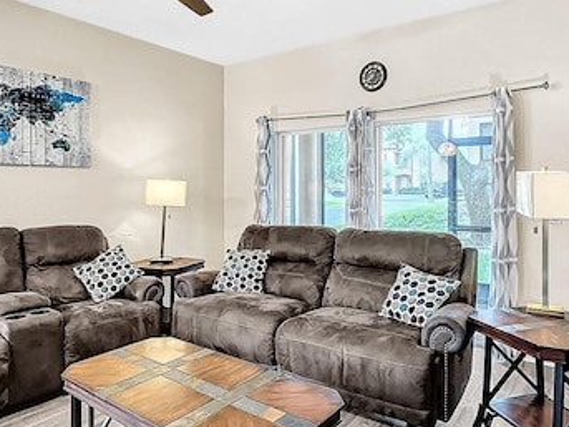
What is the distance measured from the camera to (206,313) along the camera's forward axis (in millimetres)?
3588

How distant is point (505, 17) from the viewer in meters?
3.77

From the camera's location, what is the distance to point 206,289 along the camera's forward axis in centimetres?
398

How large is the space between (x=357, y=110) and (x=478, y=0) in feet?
4.66

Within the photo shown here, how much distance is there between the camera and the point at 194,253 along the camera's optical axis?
540 cm

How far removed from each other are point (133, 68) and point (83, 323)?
2.67 metres

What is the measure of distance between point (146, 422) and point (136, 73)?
12.5 feet

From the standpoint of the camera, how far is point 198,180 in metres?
5.46

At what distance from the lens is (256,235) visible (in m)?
4.25

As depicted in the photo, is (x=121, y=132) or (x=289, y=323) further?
(x=121, y=132)

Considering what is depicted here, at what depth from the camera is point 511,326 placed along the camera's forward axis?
2.52 m

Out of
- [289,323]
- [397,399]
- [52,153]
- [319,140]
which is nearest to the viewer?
[397,399]

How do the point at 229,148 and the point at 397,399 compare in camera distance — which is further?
the point at 229,148

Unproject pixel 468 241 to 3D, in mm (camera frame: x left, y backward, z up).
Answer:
(-1694, -4255, -247)

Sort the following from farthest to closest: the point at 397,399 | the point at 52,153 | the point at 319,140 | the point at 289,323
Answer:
the point at 319,140, the point at 52,153, the point at 289,323, the point at 397,399

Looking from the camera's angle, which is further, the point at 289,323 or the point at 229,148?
the point at 229,148

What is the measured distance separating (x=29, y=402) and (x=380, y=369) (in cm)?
222

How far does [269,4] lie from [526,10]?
2.12 m

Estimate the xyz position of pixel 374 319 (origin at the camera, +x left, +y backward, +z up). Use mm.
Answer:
(-610, -3184, -713)

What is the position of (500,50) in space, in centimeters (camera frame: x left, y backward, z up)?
(-183, -382, 139)

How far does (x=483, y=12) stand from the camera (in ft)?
12.7

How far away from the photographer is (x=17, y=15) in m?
3.74

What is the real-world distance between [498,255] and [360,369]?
1716mm
